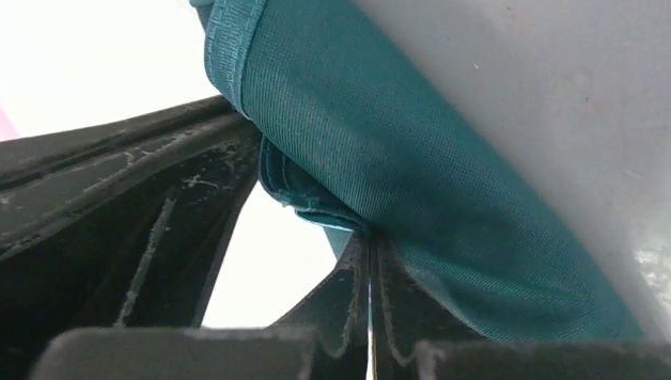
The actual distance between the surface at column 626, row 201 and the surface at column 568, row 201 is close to 12 millimeters.
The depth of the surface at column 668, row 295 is 93 millimeters.
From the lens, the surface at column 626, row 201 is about 88 millimeters away.
